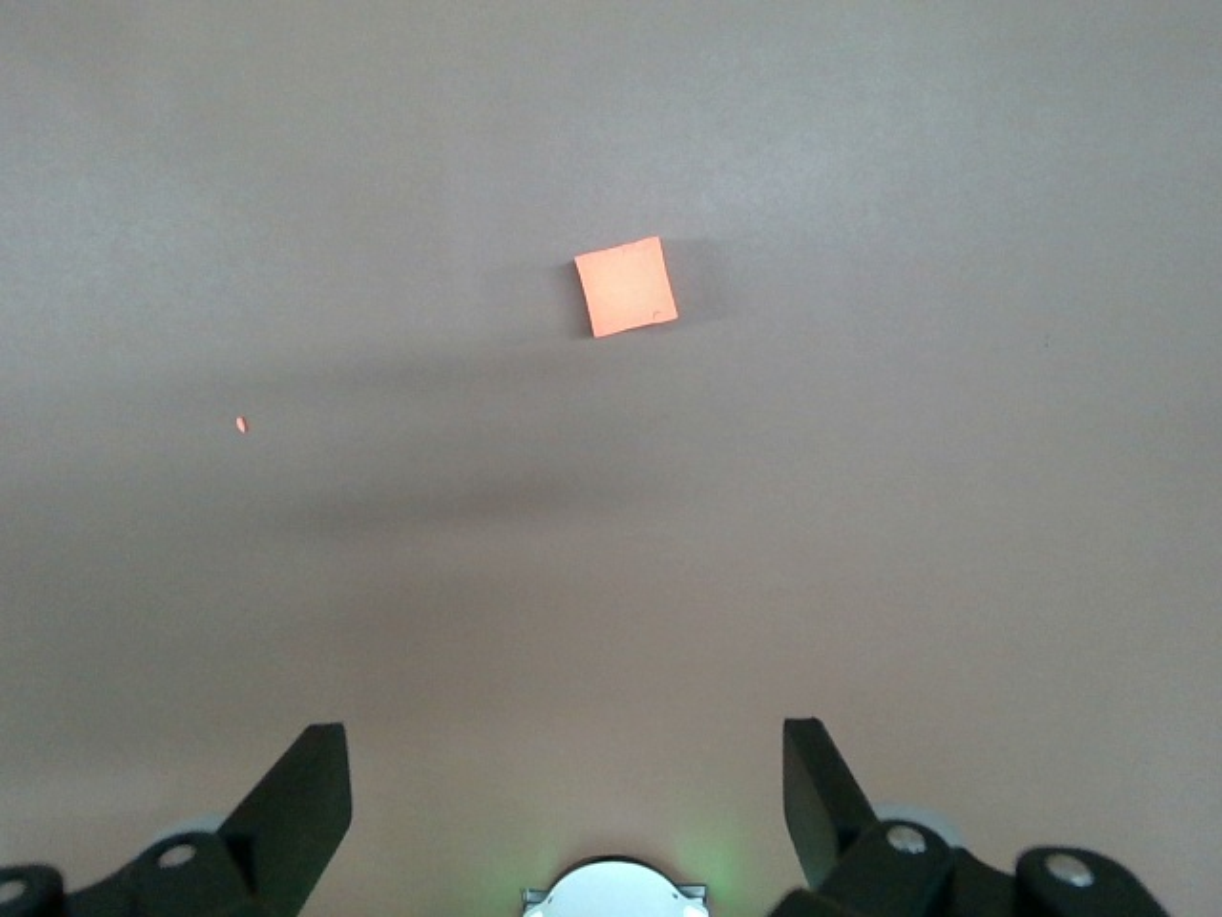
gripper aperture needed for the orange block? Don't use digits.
Two inches.
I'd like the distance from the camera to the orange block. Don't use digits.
Twenty-one inches.
